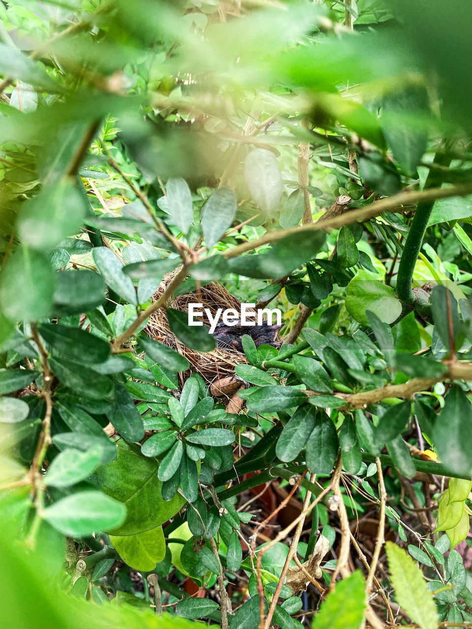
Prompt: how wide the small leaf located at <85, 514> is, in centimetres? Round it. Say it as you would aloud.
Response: Two centimetres

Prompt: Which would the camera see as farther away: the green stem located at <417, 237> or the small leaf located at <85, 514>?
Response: The green stem

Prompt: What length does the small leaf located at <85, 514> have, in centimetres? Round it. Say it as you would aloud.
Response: Four centimetres

